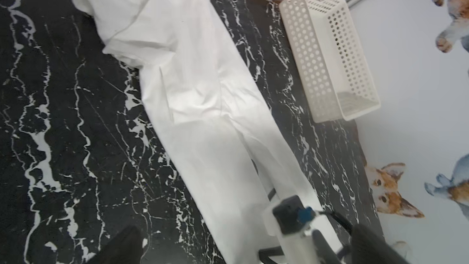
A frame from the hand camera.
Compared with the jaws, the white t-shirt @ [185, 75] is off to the left.
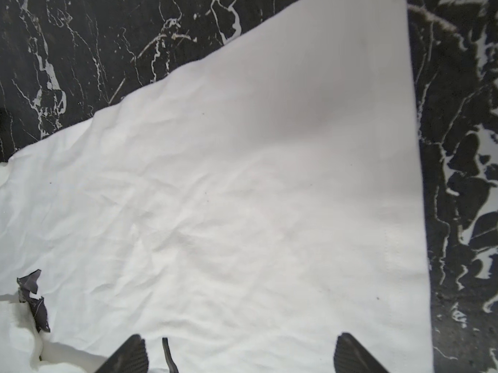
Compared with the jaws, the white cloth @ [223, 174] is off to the left.
